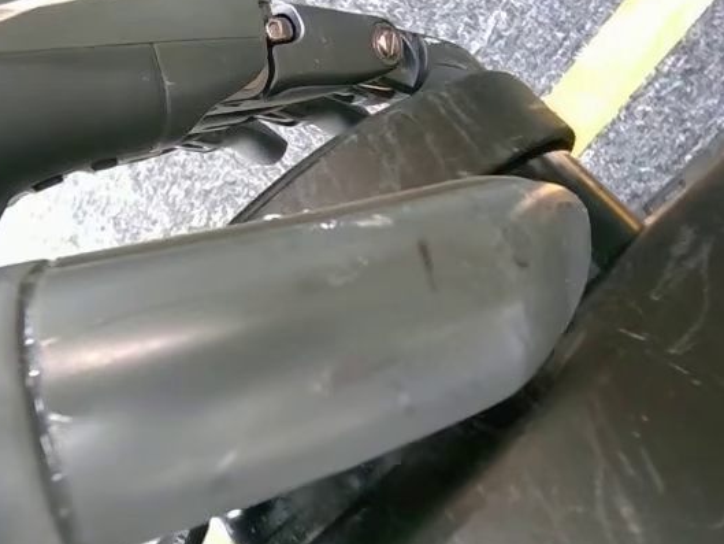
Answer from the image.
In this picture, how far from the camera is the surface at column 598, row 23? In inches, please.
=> 31.4 in or so.
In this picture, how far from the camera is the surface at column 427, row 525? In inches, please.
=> 3.1 in or so.
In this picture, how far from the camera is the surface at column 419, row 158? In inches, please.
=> 4.1 in or so.
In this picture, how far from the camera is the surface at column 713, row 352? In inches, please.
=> 3.8 in or so.
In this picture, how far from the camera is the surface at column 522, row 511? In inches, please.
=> 3.1 in or so.
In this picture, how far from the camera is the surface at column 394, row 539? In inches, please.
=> 3.1 in or so.
